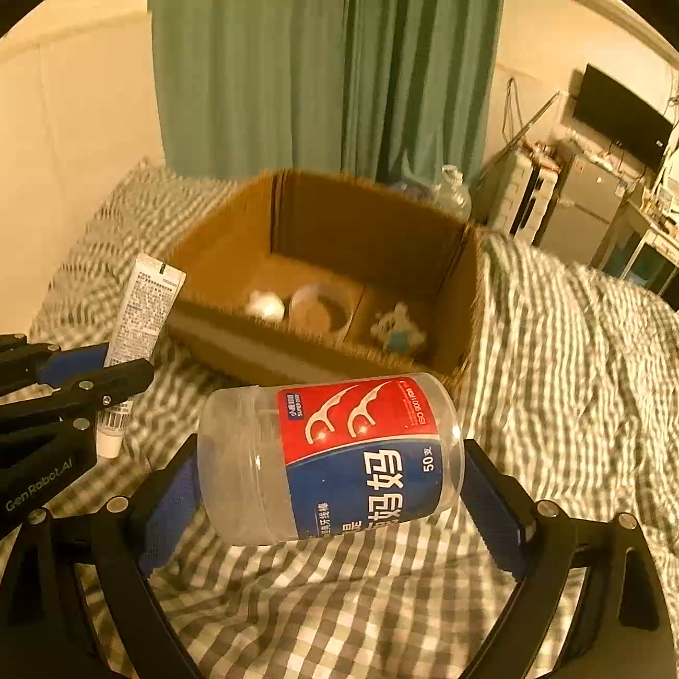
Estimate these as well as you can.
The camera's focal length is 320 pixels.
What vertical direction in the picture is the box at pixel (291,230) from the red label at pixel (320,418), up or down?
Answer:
Up
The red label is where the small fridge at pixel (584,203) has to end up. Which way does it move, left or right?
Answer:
Left
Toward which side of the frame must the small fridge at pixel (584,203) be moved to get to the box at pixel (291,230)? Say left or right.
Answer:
Left
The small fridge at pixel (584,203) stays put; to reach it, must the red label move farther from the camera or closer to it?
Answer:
Farther
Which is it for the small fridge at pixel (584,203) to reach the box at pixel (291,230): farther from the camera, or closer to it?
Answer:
Closer
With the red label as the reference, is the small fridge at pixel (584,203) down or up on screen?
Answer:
Up
